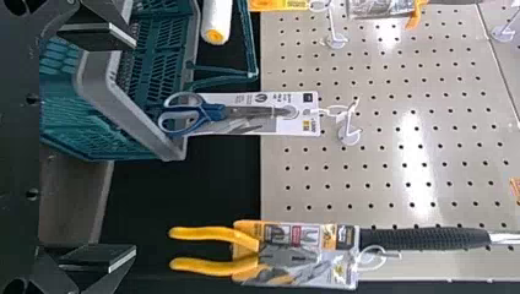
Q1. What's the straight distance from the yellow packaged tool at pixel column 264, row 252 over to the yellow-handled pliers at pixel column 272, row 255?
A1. 1 cm

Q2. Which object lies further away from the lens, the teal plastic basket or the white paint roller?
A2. The teal plastic basket

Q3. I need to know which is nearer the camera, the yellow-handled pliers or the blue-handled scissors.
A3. The yellow-handled pliers

